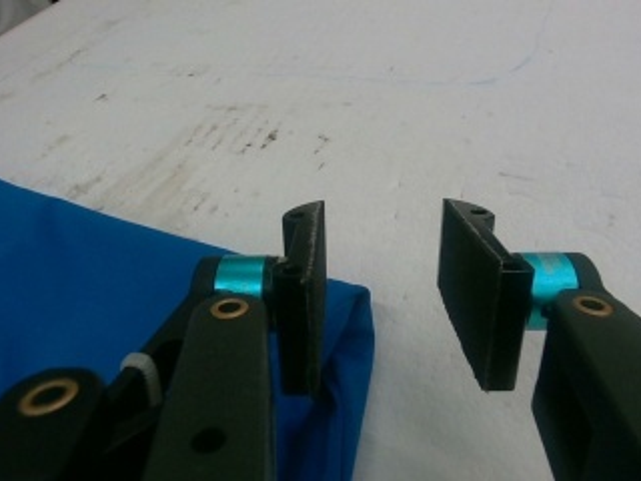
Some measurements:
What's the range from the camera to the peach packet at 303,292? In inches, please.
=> I can't tell, because I don't see any peach packet.
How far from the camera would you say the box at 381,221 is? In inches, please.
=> The camera can't see the box from here.
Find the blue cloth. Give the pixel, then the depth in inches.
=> 67,271, 7.9 in
